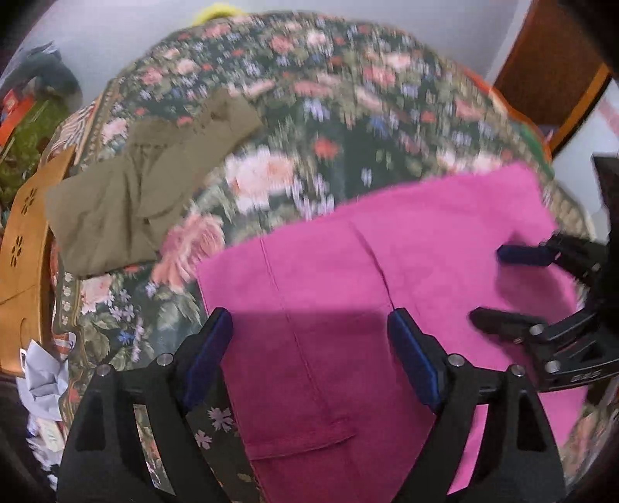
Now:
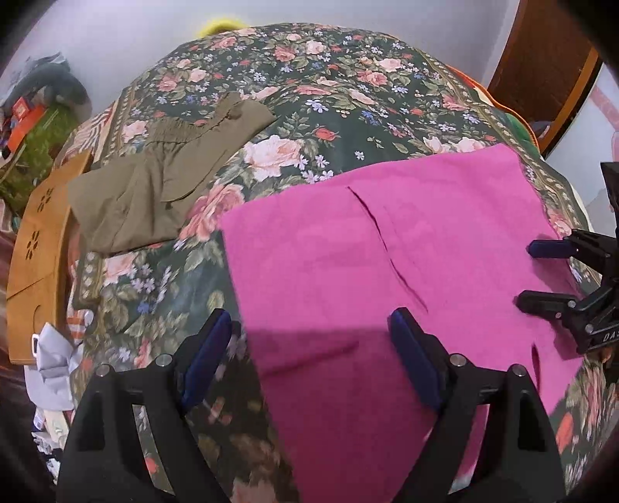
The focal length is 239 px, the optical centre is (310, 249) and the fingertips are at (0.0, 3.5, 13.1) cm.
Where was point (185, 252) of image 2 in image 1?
[158, 303]
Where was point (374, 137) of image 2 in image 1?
[383, 153]
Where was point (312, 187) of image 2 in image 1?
[307, 225]
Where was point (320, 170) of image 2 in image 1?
[318, 196]
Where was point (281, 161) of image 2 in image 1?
[271, 184]
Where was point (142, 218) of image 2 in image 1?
[118, 236]
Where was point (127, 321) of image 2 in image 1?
[109, 351]
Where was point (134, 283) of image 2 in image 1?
[112, 311]
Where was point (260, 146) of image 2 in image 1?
[245, 164]
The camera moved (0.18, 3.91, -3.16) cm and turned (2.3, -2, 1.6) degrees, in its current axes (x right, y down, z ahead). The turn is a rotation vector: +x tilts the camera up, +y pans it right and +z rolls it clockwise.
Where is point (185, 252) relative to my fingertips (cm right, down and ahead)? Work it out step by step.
In image 1: (158, 303)
Lens distortion: too large to triangulate
Depth: about 15.5 cm
Right of the camera: about -9.0 cm
Down from the camera: about 0.2 cm
Offset = (right, down, depth) - fingertips = (-9.0, 0.2, 15.5) - (0.0, 3.5, 13.1) = (-9.0, -3.3, 2.4) cm
Would closing now pinch that exact spot? no
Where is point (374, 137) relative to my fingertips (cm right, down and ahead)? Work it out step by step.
In image 1: (383, 153)
Lens distortion: too large to triangulate
Depth: about 22.7 cm
Right of the camera: about 6.8 cm
Down from the camera: about -11.9 cm
Offset = (right, down, depth) - fingertips = (6.8, -11.9, 22.7) - (0.0, 3.5, 13.1) = (6.8, -15.4, 9.6) cm
Would closing now pinch that exact spot? no
